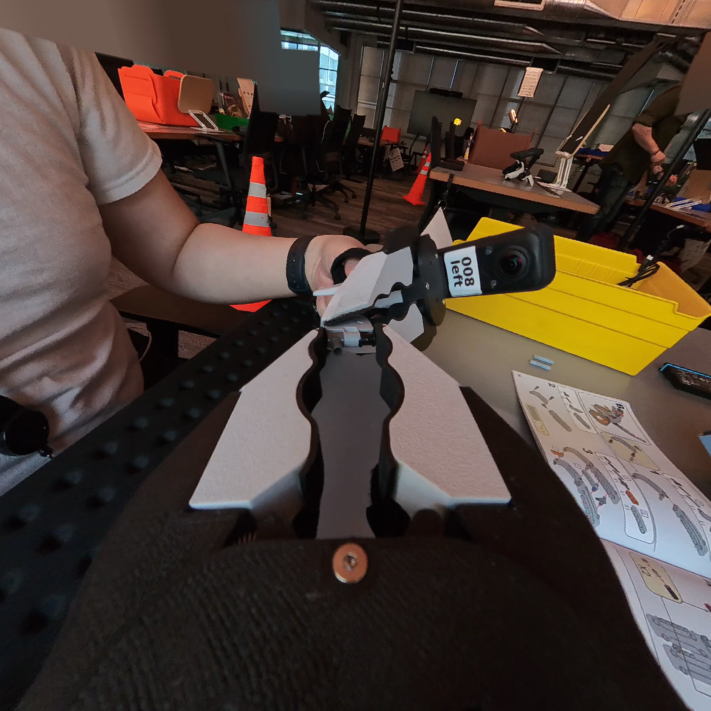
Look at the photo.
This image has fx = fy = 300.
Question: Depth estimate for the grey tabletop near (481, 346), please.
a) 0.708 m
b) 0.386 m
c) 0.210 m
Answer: b

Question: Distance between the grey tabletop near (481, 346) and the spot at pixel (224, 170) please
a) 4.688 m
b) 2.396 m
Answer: b

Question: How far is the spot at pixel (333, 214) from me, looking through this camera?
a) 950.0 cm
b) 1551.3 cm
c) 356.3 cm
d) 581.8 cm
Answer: c

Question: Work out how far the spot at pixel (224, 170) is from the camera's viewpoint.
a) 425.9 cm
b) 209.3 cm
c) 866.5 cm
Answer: b

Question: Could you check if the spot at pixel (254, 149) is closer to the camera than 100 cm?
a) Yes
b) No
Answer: b

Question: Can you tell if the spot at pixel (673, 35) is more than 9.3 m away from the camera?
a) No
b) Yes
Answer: a

